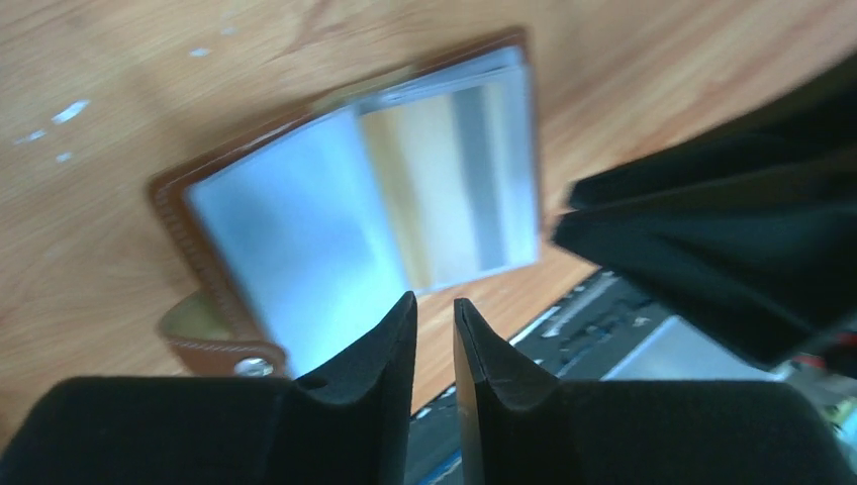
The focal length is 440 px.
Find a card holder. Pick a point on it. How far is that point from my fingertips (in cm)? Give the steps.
Where the fingertips would meet: at (434, 301), depth ≈ 14.9 cm
Card holder: at (364, 202), depth ≈ 17.2 cm
Ahead = object depth − fingertip depth = 17.2 − 14.9 = 2.3 cm
Right of the fingertips ≈ -2.8 cm
Down from the fingertips ≈ -3.6 cm
Total distance = √(ahead² + right² + down²) = √(2.3² + (-2.8)² + (-3.6)²) = 5.1 cm
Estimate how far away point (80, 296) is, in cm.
14.1
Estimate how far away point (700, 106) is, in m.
0.273
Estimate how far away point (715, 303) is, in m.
0.144
